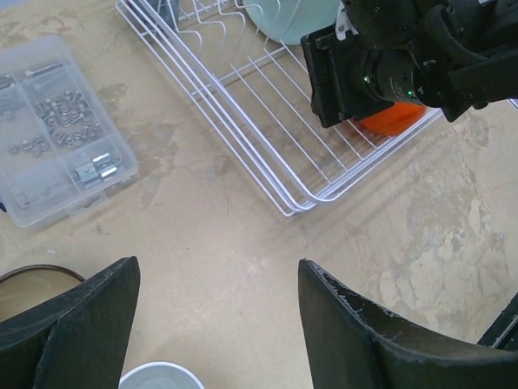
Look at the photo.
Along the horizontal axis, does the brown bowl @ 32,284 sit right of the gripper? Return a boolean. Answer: False
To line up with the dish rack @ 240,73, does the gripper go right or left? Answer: right
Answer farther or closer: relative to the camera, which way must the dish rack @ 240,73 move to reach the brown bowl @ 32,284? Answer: closer
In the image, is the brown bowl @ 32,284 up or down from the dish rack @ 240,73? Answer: down
